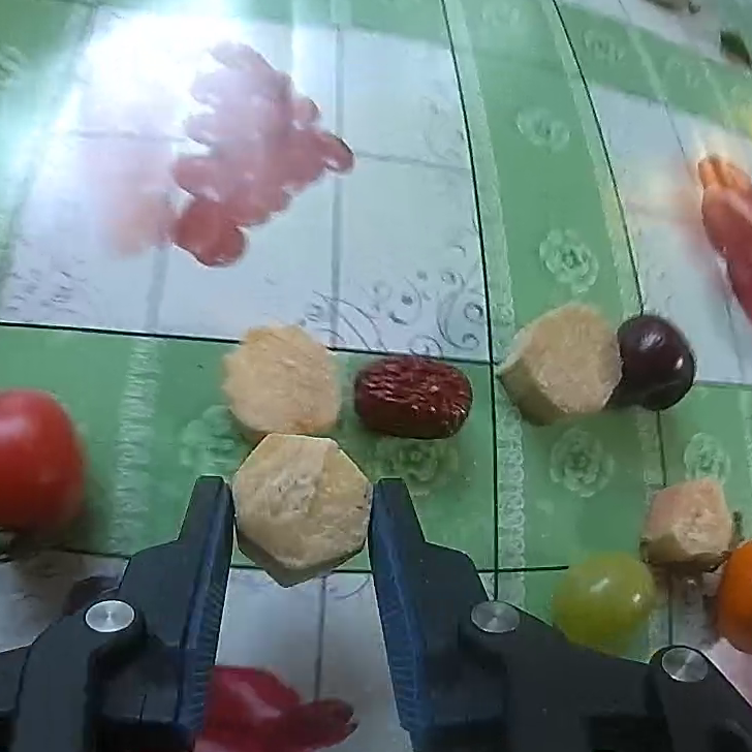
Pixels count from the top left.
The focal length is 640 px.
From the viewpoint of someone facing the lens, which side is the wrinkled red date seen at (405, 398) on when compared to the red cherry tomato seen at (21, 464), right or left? left
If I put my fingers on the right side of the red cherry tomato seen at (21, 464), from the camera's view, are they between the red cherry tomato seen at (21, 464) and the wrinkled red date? yes
